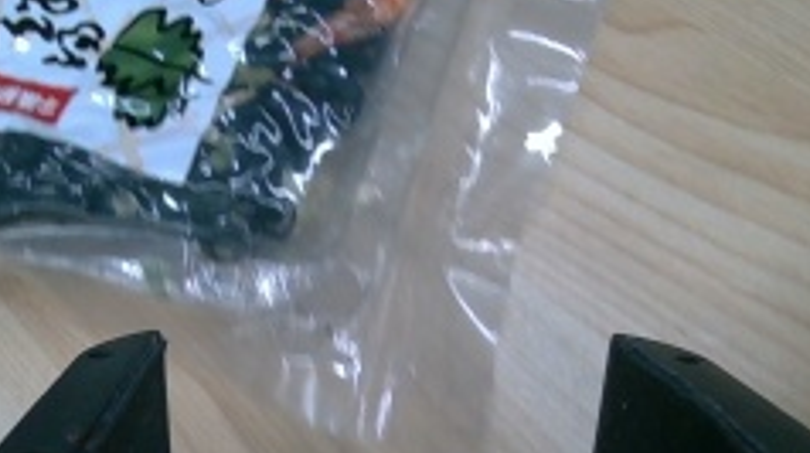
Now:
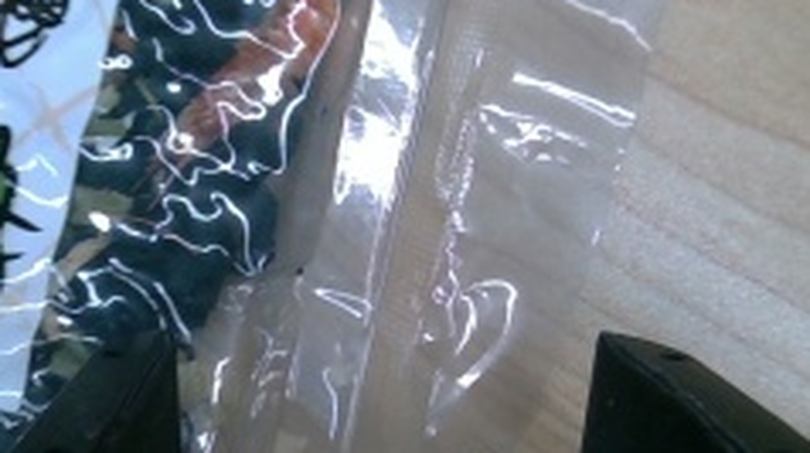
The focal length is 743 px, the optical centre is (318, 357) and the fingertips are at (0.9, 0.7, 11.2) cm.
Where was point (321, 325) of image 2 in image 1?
[386, 160]
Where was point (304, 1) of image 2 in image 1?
out of view
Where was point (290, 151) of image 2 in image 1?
[374, 61]
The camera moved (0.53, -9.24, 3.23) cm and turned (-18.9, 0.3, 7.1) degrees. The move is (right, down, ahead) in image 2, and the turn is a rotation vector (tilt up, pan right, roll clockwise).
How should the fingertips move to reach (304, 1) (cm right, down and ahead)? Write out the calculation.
Match in image 1: out of view, so can't triangulate
Depth ≈ 11.8 cm
Right of the camera = (x - centre x) * depth / focal length = (304 - 318) * 11.8 / 743 = -0.2 cm
Down from the camera = (y - centre y) * depth / focal length = (1 - 357) * 11.8 / 743 = -5.7 cm
Offset = (right, down, depth) - fingertips = (-0.2, -5.7, 11.8) - (0.9, 0.7, 11.2) = (-1.1, -6.4, 0.6) cm
If I closed now, would that point be between the fingertips? no
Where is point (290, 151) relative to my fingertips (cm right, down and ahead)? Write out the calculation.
Match in image 1: (374, 61)
Lens distortion: small
Corrected for the turn = (374, 61) rotated by (18.9, -0.3, -7.1) degrees = (319, -286)
Disparity in y = -286 - 151 = -437 px
Pixels from centre = -286 - 357 = -643 px
Depth = (focal length * move down - pixels from centre * move ahead) / disparity = (743 * (-9.24) - (-643) * 3.23) / (-437) = (-6865.32 - (-2076.89)) / (-437) = -4788.43 / (-437) = 11.0 cm
Right of the camera = (x - centre x) * depth / focal length = (290 - 318) * 11.0 / 743 = -0.4 cm
Down from the camera = (y - centre y) * depth / focal length = (151 - 357) * 11.0 / 743 = -3.0 cm
Offset = (right, down, depth) - fingertips = (-0.4, -3.0, 11.0) - (0.9, 0.7, 11.2) = (-1.3, -3.7, -0.2) cm
If I closed now, would that point be between the fingertips? no
